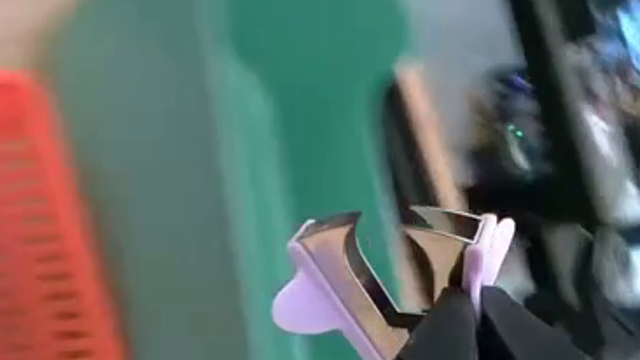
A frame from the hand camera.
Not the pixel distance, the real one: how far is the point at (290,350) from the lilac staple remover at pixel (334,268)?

About 24.0 cm

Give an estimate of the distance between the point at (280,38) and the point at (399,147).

About 21.2 cm

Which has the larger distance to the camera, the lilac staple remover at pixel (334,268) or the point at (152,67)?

The point at (152,67)

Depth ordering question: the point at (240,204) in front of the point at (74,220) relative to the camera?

Yes

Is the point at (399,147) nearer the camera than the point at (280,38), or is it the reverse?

The point at (280,38)

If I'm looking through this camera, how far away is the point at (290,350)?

About 35.6 cm

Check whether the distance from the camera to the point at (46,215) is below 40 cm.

Yes

